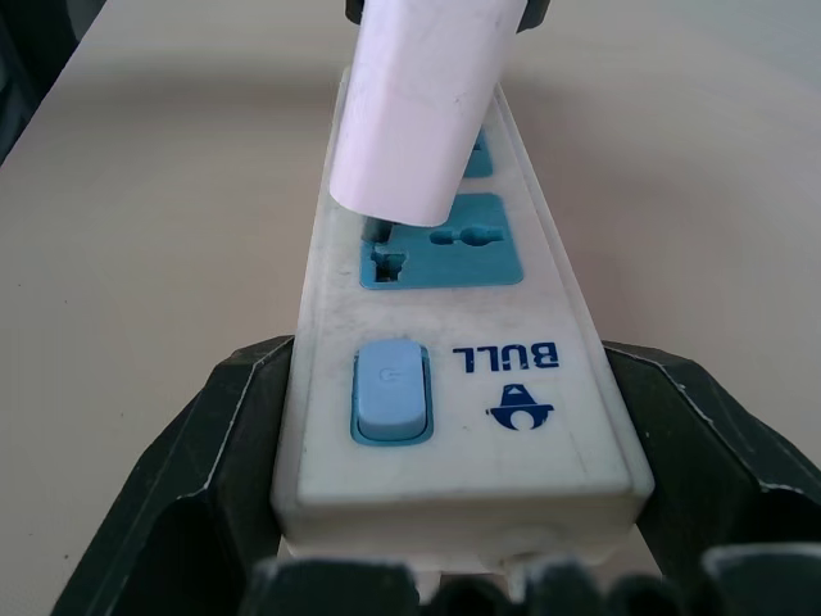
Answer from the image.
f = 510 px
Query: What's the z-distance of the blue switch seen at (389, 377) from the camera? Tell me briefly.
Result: About 3.1 inches.
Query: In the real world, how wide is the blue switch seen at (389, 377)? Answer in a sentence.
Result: It's about 0.4 inches across.
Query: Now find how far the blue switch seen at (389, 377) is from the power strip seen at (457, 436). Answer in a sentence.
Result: That's roughly 0.5 inches.
